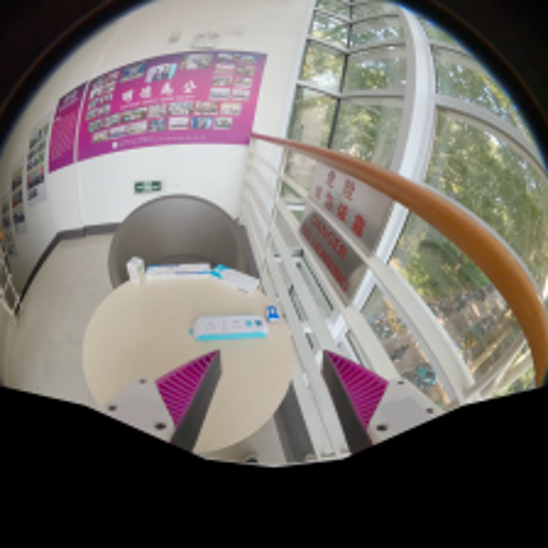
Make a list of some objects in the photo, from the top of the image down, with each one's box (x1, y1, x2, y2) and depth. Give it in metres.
- green exit sign: [135, 181, 161, 193]; 1.941 m
- gray chair: [108, 196, 250, 286]; 1.178 m
- small white bottle: [127, 257, 144, 284]; 0.576 m
- small blue object: [267, 306, 279, 323]; 0.601 m
- white power strip: [193, 316, 269, 340]; 0.512 m

